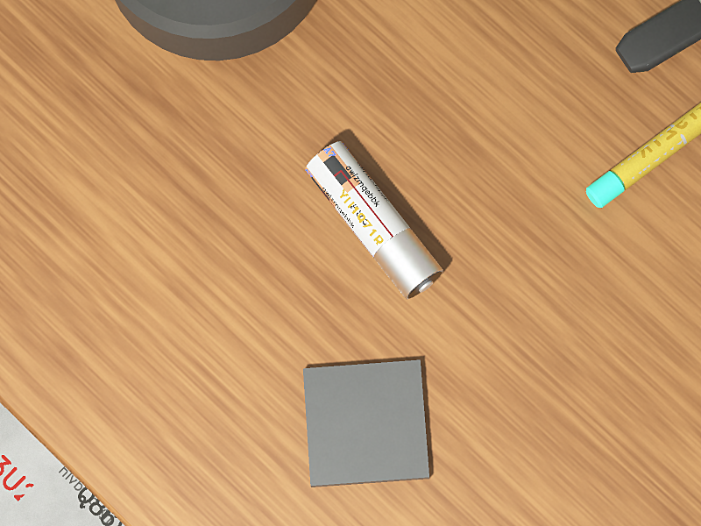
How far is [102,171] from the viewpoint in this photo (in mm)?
808

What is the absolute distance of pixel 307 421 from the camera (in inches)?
30.62

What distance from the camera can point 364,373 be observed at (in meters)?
0.78

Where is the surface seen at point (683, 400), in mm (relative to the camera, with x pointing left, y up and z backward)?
(-127, -52, -780)

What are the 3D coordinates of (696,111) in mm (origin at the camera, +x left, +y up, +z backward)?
(-135, 59, -795)

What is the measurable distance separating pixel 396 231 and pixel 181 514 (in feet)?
0.44

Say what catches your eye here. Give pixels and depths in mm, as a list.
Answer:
- tile (365,423): 777 mm

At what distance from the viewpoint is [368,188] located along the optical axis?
785 millimetres

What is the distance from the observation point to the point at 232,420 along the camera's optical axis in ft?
2.57

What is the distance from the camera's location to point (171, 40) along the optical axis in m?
0.80

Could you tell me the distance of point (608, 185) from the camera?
78.9 cm

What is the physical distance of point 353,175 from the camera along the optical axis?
2.578 feet

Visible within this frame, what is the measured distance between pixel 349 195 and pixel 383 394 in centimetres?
7.7

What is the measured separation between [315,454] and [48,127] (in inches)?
6.68

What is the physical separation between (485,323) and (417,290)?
0.097ft
